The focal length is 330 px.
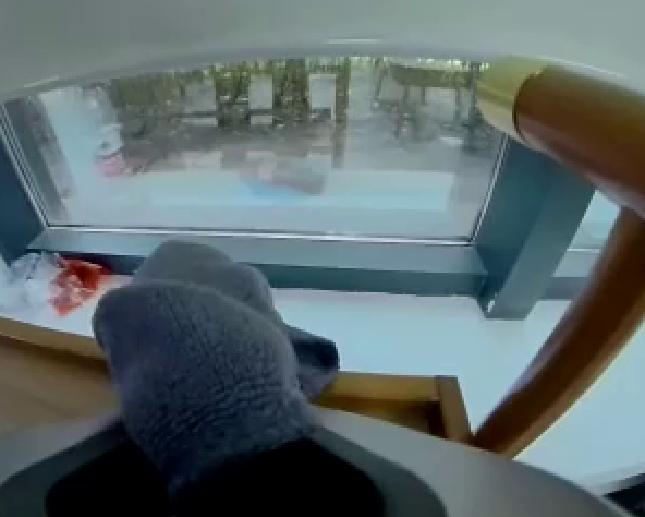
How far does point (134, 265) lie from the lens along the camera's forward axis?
52.7cm

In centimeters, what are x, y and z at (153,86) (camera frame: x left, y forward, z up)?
(30.2, 51.0, 32.8)

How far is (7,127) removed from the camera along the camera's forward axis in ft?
1.35

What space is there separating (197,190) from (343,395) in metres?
0.61

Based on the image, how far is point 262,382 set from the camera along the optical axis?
81 millimetres

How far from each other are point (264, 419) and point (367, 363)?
42.1cm

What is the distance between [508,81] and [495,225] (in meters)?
0.46

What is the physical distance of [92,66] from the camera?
9.18 inches

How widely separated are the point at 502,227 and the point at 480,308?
138 mm

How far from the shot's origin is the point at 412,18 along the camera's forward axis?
0.23m

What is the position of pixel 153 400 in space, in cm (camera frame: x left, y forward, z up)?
(3.9, 6.9, -3.5)

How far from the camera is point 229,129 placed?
1.861 feet

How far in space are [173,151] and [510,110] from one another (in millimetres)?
629

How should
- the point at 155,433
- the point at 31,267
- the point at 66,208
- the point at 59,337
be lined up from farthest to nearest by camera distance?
the point at 66,208, the point at 31,267, the point at 59,337, the point at 155,433

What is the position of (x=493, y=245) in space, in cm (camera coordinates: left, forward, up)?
(-27.4, 52.3, 1.9)

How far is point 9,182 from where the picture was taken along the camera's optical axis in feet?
1.44

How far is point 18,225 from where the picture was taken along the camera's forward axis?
47.7cm

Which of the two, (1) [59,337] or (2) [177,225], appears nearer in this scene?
(1) [59,337]

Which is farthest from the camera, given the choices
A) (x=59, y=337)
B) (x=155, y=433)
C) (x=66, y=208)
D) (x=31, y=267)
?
(x=66, y=208)

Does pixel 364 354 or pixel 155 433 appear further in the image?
pixel 364 354

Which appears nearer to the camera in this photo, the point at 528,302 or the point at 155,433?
the point at 155,433

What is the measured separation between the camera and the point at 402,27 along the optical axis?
23.5cm

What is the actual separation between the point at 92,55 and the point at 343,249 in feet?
1.49
